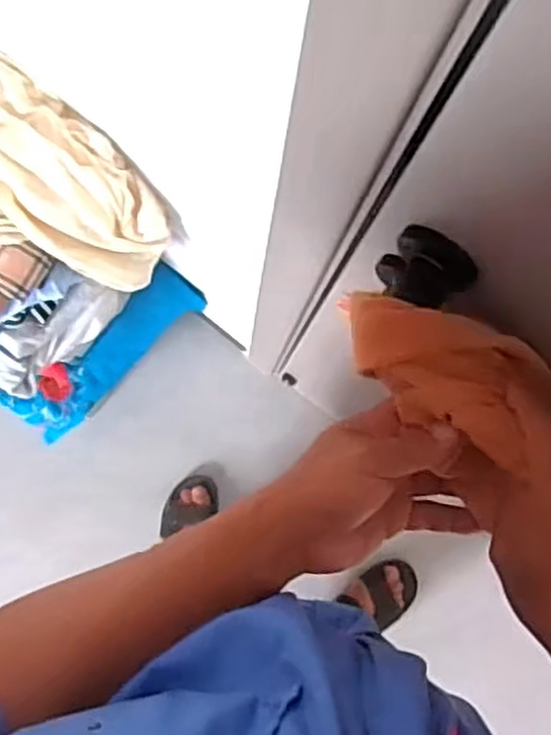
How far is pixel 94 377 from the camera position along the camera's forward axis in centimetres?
127.7

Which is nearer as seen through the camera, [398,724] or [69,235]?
[398,724]

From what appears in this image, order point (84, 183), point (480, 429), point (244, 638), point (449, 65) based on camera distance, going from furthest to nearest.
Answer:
point (84, 183), point (480, 429), point (244, 638), point (449, 65)

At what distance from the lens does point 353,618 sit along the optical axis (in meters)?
0.60

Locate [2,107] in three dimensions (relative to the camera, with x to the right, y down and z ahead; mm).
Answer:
(-296, -280, 778)

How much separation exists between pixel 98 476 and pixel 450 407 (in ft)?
4.12

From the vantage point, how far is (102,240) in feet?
2.81

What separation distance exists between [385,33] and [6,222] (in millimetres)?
624

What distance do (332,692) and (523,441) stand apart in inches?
7.42

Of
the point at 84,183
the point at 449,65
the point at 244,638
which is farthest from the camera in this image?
the point at 84,183

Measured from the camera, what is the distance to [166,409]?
1.57 m

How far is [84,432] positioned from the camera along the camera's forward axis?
5.170ft

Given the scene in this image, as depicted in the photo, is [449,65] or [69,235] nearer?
[449,65]

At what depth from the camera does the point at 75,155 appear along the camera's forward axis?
78.4 centimetres

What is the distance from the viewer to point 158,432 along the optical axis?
1.58 metres

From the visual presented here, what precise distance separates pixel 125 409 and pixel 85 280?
714mm

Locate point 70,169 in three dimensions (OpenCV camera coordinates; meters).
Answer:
(-0.226, -0.215, 0.793)

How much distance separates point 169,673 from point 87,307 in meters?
0.61

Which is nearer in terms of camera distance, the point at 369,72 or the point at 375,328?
the point at 369,72

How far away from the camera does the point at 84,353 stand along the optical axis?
1.27 m

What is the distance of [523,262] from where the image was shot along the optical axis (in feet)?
1.42

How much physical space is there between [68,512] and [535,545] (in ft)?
4.40

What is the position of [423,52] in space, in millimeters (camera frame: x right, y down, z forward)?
(55, -121, 300)
